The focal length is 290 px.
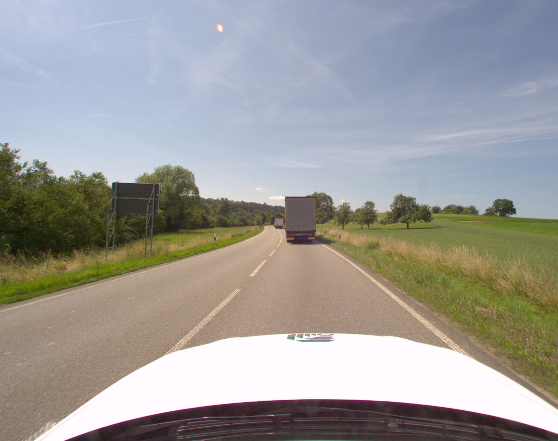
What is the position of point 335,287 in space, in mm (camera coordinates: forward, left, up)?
(7010, -1421, -1623)

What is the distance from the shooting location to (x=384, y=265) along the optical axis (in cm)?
1047

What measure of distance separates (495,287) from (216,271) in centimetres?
815

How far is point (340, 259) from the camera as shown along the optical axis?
12531mm

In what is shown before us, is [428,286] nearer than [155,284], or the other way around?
[428,286]

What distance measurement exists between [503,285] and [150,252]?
1469cm

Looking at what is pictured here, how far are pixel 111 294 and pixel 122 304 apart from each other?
124 centimetres

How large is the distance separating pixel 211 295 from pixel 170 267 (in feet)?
18.5

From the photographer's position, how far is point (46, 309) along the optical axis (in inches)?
233

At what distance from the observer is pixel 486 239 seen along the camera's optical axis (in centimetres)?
2711

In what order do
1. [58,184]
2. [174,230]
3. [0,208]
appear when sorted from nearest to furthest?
[0,208] → [58,184] → [174,230]

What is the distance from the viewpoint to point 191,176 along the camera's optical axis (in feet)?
224

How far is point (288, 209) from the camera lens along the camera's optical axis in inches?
930

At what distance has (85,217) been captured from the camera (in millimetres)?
23421

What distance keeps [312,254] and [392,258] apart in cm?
462

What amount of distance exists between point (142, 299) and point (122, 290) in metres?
1.26

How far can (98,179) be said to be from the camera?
22773 mm

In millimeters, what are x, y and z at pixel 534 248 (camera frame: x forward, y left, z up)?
(19197, -18575, -2013)

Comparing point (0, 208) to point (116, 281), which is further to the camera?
point (0, 208)

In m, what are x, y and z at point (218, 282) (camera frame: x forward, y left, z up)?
(8.02, 1.59, -1.68)

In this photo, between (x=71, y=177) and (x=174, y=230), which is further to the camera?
(x=174, y=230)

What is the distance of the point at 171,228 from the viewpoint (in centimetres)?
6545

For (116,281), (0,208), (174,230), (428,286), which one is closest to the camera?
(428,286)
